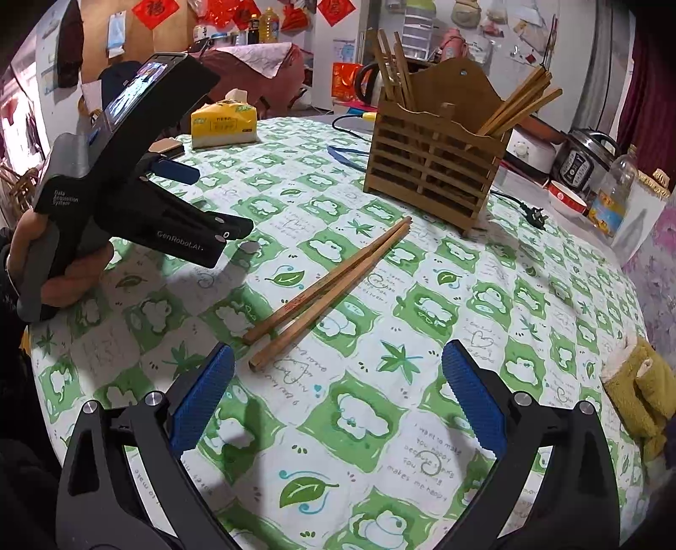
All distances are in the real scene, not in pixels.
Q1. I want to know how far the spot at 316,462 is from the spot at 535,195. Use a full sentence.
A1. The spot at 535,195 lies at a distance from the spot at 316,462 of about 720 mm.

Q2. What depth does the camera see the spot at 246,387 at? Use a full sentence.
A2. The spot at 246,387 is at a depth of 125 mm.

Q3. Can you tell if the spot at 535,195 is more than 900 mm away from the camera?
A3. no

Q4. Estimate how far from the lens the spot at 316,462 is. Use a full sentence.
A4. From the viewpoint of this photo, the spot at 316,462 is 101 mm away.

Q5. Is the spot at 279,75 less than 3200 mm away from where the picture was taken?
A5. yes

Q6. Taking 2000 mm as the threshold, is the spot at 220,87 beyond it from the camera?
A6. no

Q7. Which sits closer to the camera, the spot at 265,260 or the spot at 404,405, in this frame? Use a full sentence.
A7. In the comparison between the spot at 265,260 and the spot at 404,405, the closer to the camera is the spot at 404,405.

